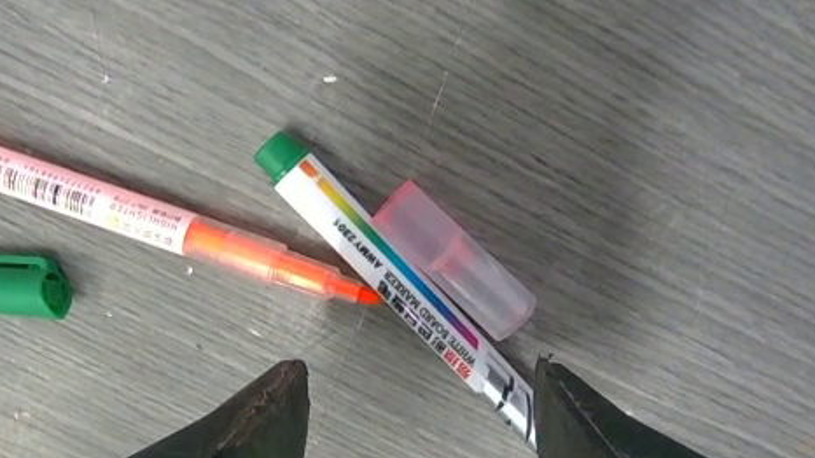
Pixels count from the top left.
Q: With col = 1 - int(2 * x / width), which index would the green cap near <27, 287> get, column 1 or column 0?
A: column 1
Q: Suppose the picture is shown in a mirror. Does the green cap near <27, 287> then appear on the left?
A: no
